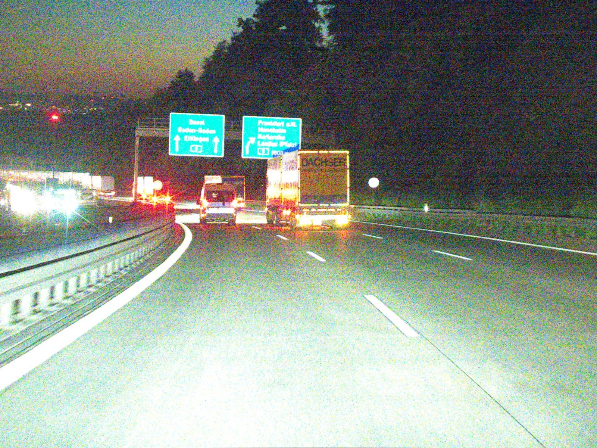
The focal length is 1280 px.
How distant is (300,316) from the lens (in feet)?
55.7

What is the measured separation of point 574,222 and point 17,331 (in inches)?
1569

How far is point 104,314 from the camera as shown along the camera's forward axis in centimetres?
1751

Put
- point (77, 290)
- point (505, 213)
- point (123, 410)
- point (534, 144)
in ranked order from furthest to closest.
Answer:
point (534, 144) → point (505, 213) → point (77, 290) → point (123, 410)

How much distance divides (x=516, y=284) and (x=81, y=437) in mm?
15648

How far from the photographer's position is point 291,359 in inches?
494

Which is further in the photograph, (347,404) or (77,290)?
(77,290)

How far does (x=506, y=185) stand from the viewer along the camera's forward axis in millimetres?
70960

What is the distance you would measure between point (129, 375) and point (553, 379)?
147 inches

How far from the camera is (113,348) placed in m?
13.4

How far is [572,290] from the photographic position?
857 inches

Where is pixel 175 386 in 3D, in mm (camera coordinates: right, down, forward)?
(-1031, 1348, 10711)

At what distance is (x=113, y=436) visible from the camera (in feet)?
27.7

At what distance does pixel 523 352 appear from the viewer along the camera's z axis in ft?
42.8

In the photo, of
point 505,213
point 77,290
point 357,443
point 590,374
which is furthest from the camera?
point 505,213

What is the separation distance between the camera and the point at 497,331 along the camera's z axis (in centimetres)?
1505

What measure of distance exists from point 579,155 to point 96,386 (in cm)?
5581

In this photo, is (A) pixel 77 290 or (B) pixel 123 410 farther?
(A) pixel 77 290

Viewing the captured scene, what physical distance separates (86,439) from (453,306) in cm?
1084

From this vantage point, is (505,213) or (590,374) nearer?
(590,374)

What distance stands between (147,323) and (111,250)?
6.24 m

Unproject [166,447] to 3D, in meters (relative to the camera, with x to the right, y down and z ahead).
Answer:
(-0.82, 1.39, 8.03)

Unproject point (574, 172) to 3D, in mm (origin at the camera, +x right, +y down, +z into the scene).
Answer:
(13643, -2524, 63087)
